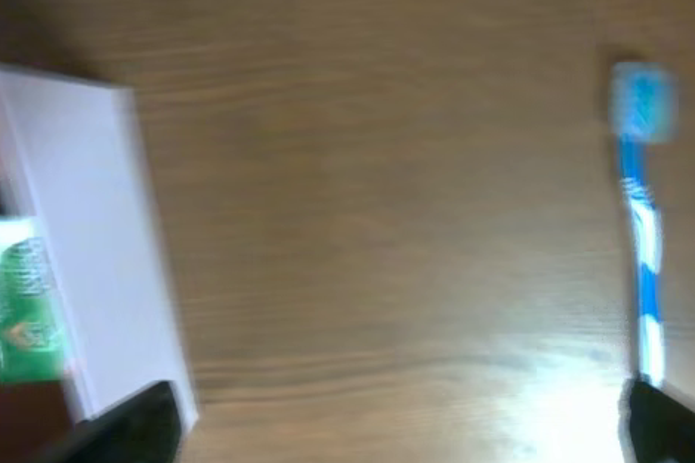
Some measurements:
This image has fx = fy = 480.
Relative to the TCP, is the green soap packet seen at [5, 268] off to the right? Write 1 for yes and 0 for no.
0
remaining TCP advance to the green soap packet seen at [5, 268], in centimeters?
13.2
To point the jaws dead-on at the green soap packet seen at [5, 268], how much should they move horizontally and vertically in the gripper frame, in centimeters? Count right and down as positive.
[-19.1, 4.2]
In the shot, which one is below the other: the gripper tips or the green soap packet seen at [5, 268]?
the gripper tips
